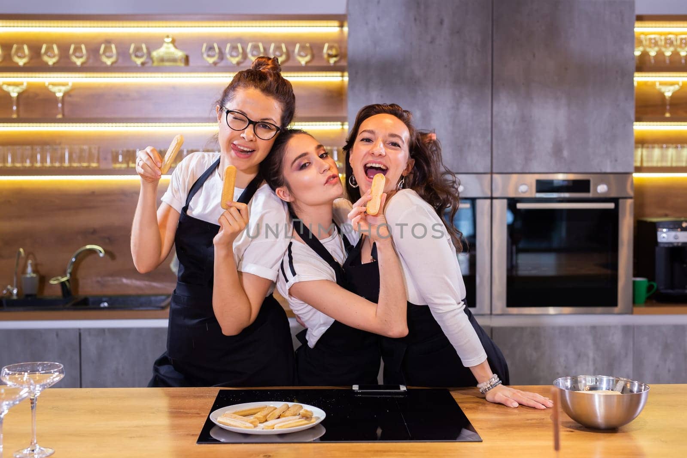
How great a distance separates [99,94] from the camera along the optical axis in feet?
12.9

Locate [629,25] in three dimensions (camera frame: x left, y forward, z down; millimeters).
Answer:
(-1505, 3420, -1072)

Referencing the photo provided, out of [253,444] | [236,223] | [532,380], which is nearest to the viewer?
[253,444]

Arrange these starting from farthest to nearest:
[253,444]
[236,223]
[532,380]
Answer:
[532,380] → [236,223] → [253,444]

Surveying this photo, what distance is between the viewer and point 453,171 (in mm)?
3416

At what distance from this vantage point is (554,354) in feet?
11.1

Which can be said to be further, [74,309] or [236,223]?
[74,309]

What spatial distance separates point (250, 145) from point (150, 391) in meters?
0.78

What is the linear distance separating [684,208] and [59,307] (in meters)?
3.70

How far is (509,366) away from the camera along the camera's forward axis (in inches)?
133

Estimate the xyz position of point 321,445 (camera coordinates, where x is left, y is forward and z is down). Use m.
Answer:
(0.05, 1.40, 0.47)

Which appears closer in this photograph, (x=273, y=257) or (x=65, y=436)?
(x=65, y=436)

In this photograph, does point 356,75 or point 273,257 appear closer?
point 273,257

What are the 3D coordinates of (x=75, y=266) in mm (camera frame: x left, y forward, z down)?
(1635, 3967, 231)

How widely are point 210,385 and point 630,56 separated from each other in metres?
2.74

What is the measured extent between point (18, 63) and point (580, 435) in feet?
11.7

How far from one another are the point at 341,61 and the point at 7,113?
2.03m

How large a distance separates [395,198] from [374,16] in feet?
6.03

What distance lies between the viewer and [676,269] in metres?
3.56

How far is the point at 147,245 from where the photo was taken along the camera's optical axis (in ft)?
6.98

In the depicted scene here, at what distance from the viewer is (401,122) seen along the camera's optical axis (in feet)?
6.82

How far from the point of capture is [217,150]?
11.3ft

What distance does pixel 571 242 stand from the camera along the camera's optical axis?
3.50 metres
